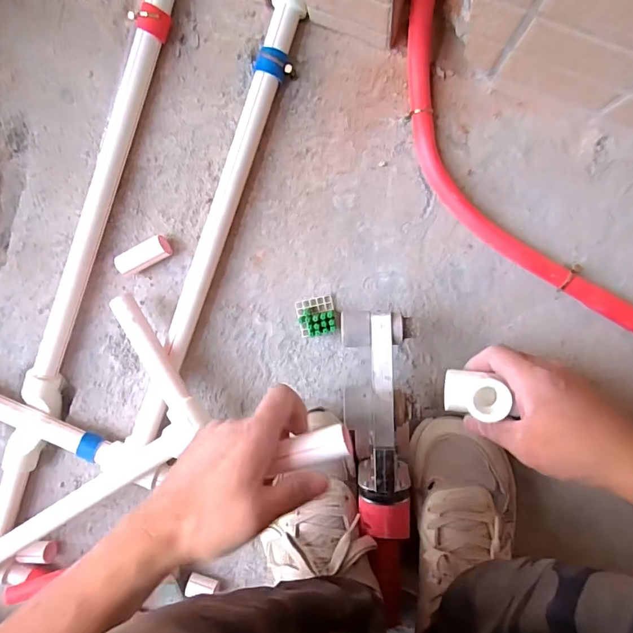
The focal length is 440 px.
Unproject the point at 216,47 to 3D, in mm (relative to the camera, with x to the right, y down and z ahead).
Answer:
(-105, -284, 463)

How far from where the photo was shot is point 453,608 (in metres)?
0.346

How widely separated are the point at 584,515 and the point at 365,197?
422 millimetres

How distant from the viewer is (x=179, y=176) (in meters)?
0.487

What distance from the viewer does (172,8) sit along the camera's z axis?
455 millimetres

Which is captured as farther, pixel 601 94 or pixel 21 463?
pixel 21 463

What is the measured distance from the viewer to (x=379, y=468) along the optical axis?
409mm

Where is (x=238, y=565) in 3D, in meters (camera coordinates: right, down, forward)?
(-0.096, 0.305, 0.541)

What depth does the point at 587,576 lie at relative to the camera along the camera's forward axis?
8.47 inches

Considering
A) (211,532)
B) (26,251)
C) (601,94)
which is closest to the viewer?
(211,532)

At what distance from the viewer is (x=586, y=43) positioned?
0.315 metres

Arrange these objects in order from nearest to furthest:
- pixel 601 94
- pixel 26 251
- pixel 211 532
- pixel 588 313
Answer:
pixel 211 532 → pixel 601 94 → pixel 588 313 → pixel 26 251

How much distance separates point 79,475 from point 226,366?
0.238 m

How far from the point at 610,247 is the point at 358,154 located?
0.894 feet

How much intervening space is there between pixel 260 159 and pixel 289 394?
26.5 centimetres

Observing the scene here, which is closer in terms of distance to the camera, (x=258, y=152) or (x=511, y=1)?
(x=511, y=1)

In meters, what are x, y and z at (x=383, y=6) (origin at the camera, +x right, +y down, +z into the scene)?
(0.055, -0.256, 0.363)

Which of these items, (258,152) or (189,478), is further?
(258,152)

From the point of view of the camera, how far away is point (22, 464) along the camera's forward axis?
0.526 metres

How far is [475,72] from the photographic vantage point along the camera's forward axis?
433 mm

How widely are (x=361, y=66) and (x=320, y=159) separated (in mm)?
99

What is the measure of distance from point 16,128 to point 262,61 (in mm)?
304

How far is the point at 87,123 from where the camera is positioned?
0.491 m
